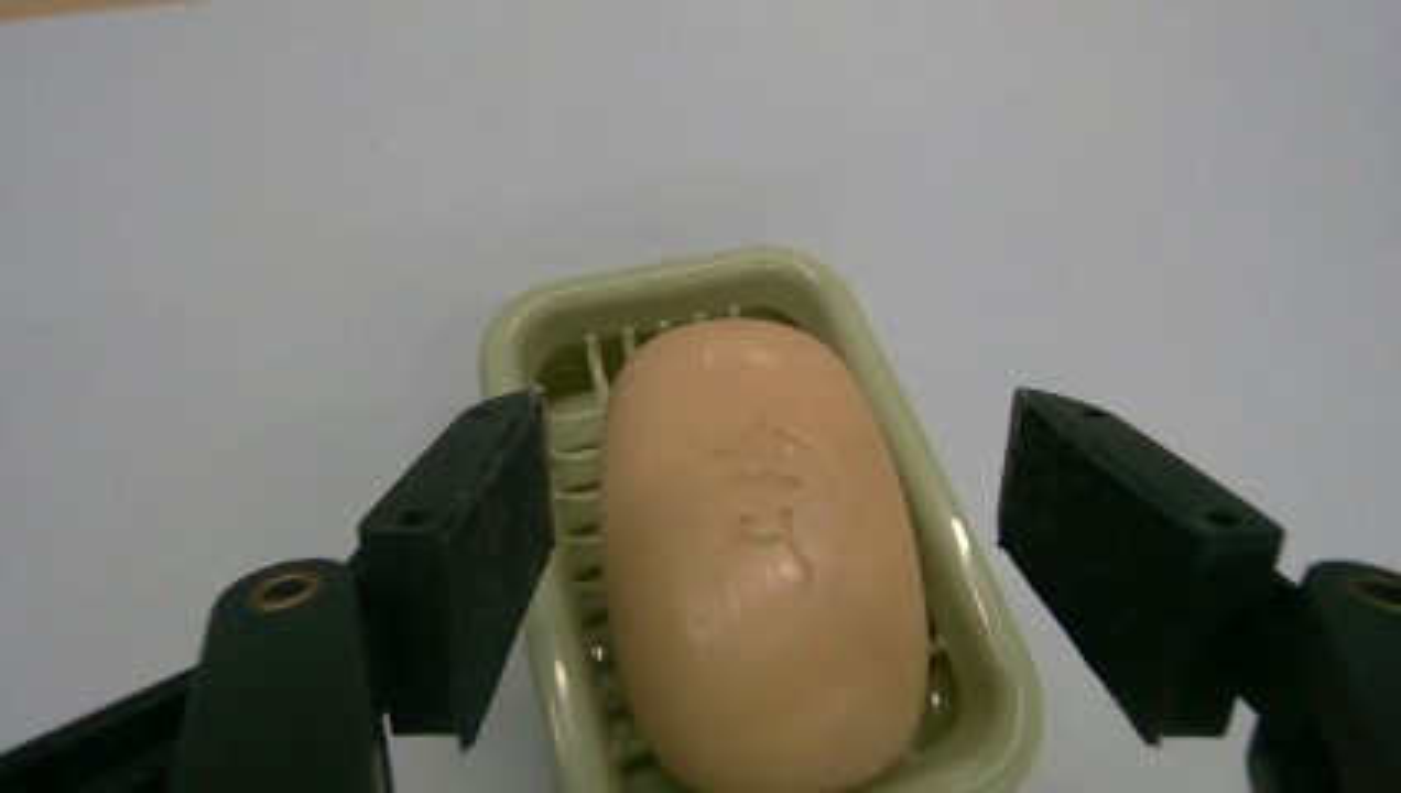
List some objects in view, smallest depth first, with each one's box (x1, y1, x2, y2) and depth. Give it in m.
1. orange soap bar: [598, 321, 928, 793], 0.117 m
2. green plastic soap dish: [479, 248, 1041, 793], 0.123 m

